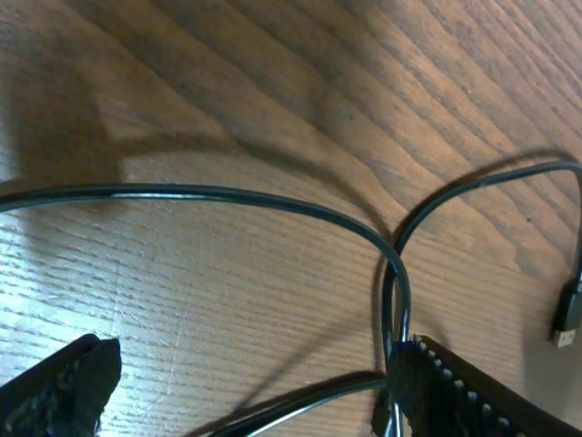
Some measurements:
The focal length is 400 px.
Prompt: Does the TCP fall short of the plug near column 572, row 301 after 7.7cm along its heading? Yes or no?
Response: Yes

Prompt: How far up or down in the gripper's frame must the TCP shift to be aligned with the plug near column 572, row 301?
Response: Down by 7.4cm

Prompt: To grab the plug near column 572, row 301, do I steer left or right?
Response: Right

